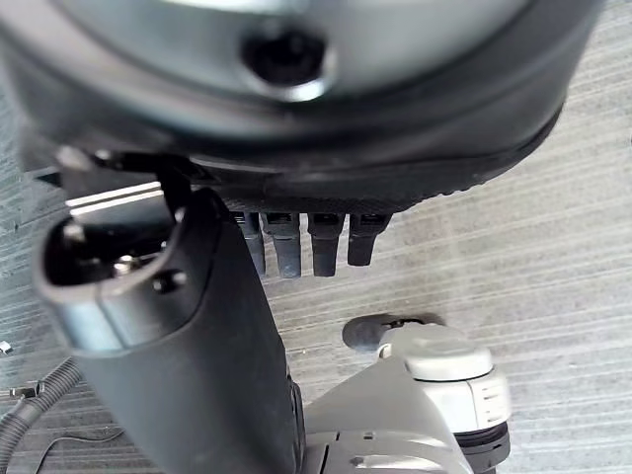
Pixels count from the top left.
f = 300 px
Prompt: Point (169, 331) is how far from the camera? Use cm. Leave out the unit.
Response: 5.4

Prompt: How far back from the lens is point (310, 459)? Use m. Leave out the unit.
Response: 0.155

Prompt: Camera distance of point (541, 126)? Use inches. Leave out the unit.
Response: 2.7

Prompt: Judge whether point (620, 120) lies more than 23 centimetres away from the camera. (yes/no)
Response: yes

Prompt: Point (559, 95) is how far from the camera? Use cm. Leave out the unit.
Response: 6.4

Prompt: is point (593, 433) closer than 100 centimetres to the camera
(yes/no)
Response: yes

